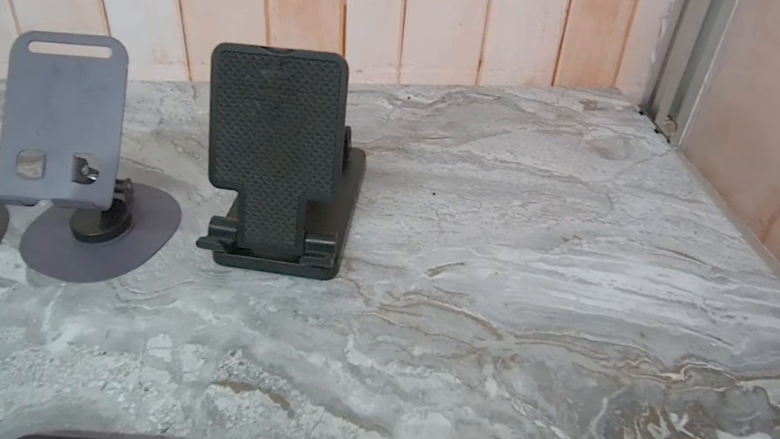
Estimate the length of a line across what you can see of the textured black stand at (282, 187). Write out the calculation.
Real size: about 10.7 cm
Edges: (276, 273), (293, 49)
Size in the image = sqrt((293 - 276)^2 + (273 - 49)^2) = 225 px
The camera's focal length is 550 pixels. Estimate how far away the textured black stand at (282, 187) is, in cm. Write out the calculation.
Distance from the camera = focal length * real size / size in the image = 550 * 10.7 / 225 = 26.2 cm
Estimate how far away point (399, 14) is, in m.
0.45
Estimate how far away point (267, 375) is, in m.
0.25
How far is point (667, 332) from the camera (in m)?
0.27
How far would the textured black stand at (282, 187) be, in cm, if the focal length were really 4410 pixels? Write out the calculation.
Distance from the camera = focal length * real size / size in the image = 4410 * 10.7 / 225 = 209.7 cm
